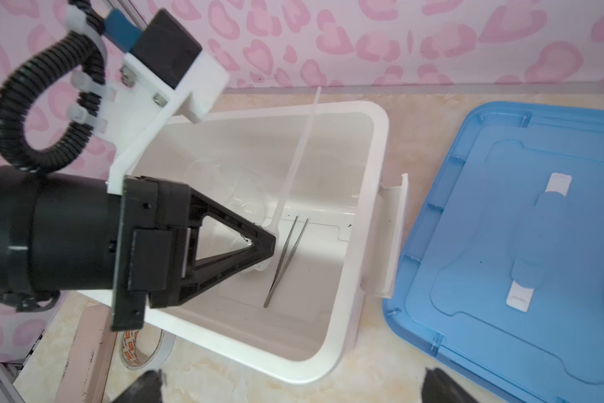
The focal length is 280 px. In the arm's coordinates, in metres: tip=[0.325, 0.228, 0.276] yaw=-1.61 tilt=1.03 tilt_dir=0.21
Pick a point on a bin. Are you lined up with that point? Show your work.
Bin: pixel (325, 358)
Going straight down, the gripper lands at: (379, 390)
Error right in the picture: about -0.013 m
Error up in the picture: about 0.018 m
Picture right, in the arm's axes = (cos(yaw), sin(yaw)) = (cos(-1.61), sin(-1.61)) = (-0.039, -0.999)
Picture up, in the arm's axes = (-sin(yaw), cos(yaw)) = (0.999, -0.039)
Move = error right * picture right + error up * picture up = -0.013 * (-0.039, -0.999) + 0.018 * (0.999, -0.039) = (0.018, 0.012) m
Target = tip + move = (0.325, 0.228) + (0.018, 0.012) = (0.343, 0.240) m
Distance to move = sqrt(0.018^2 + 0.012^2) = 0.022 m
Lined up (within 0.02 m)? 0.022 >= 0.02, so no
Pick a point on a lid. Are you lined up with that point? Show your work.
Lid: pixel (540, 278)
Going straight down, the gripper lands at: (379, 390)
Error right in the picture: about 0.181 m
Error up in the picture: about 0.096 m
Picture right, in the arm's axes = (cos(yaw), sin(yaw)) = (cos(-1.61), sin(-1.61)) = (-0.039, -0.999)
Picture up, in the arm's axes = (-sin(yaw), cos(yaw)) = (0.999, -0.039)
Move = error right * picture right + error up * picture up = 0.181 * (-0.039, -0.999) + 0.096 * (0.999, -0.039) = (0.089, -0.185) m
Target = tip + move = (0.325, 0.228) + (0.089, -0.185) = (0.414, 0.043) m
Distance to move = sqrt(0.089^2 + (-0.185)^2) = 0.205 m
Lined up (within 0.02 m)? 0.205 >= 0.02, so no
